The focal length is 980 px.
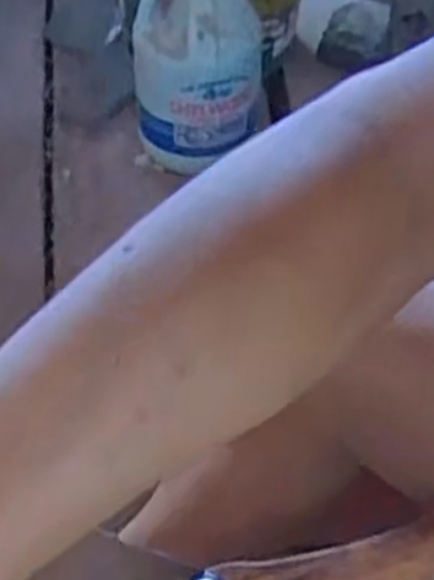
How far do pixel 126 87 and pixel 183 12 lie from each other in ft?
0.807

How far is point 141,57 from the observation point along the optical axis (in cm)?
121.1

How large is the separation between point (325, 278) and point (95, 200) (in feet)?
2.939

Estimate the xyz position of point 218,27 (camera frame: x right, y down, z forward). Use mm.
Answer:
(1, -295, 1115)

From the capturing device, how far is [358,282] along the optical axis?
29.3 centimetres

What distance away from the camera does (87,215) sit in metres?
1.143

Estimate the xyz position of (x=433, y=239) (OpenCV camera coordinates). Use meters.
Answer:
(0.063, -0.015, 0.291)

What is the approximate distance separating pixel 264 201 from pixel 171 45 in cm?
87.6

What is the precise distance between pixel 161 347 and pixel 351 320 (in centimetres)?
5.8

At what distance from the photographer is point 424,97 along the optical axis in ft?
0.965

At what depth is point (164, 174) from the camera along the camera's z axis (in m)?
1.223

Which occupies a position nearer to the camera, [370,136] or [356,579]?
[370,136]

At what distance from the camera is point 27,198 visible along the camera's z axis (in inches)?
48.80

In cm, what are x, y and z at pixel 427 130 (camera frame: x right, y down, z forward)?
(6.0, -4.6, 28.7)

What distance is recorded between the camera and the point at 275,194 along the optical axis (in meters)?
0.292

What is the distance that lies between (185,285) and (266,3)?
3.475 feet

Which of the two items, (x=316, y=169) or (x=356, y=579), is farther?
(x=356, y=579)

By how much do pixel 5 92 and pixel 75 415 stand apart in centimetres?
116.7

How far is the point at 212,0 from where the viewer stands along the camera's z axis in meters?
1.093

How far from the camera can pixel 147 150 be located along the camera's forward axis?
1.239 m
